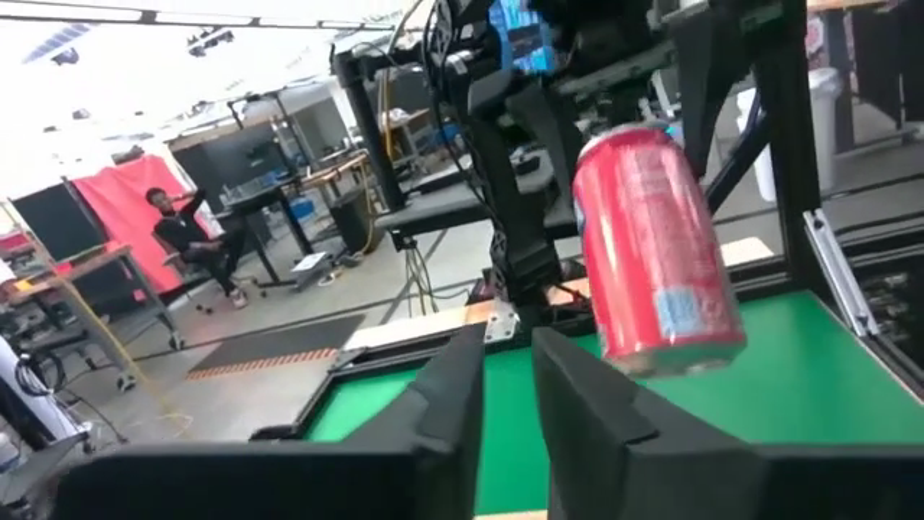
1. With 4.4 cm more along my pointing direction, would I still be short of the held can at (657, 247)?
yes
